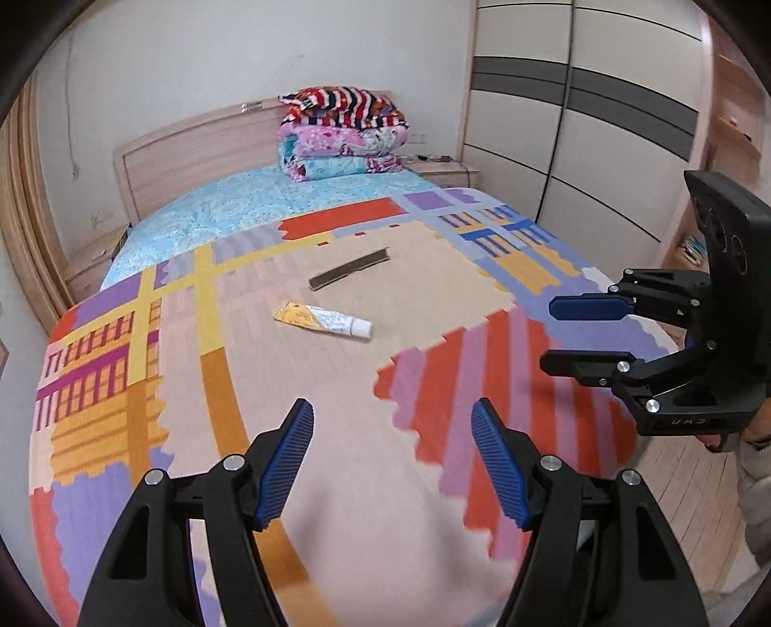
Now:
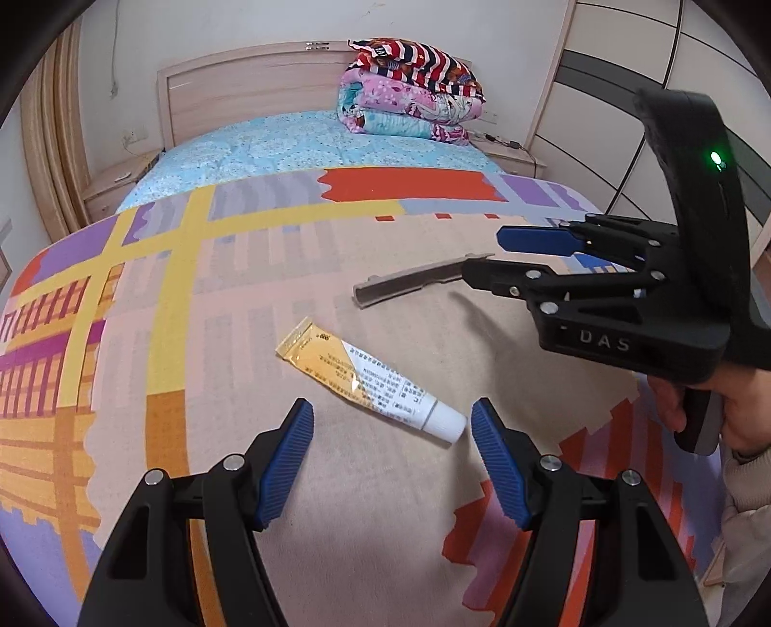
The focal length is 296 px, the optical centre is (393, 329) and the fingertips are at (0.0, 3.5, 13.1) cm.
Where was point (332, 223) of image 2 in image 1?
[292, 252]
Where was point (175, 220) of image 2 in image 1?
[189, 268]
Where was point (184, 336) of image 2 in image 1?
[218, 324]
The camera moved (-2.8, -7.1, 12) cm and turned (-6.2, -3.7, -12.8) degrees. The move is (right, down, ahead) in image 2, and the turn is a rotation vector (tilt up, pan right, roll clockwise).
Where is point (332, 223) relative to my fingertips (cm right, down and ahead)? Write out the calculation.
In image 1: (292, 252)
Lens distortion: too large to triangulate
Estimated depth ≈ 20.2 cm
Right of the camera ≈ -4.4 cm
Down from the camera ≈ -7.8 cm
Offset = (right, down, depth) - fingertips = (-4.4, -7.8, 20.2) - (0.0, 3.5, 13.1) = (-4.4, -11.3, 7.1) cm
Is that point where the fingertips would close? no
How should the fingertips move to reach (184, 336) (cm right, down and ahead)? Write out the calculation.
In image 1: (218, 324)
Lens distortion: too large to triangulate
Estimated depth ≈ 13.3 cm
Right of the camera ≈ -11.5 cm
Down from the camera ≈ 0.4 cm
Offset = (right, down, depth) - fingertips = (-11.5, 0.4, 13.3) - (0.0, 3.5, 13.1) = (-11.5, -3.1, 0.2) cm
Is that point where the fingertips would close? no
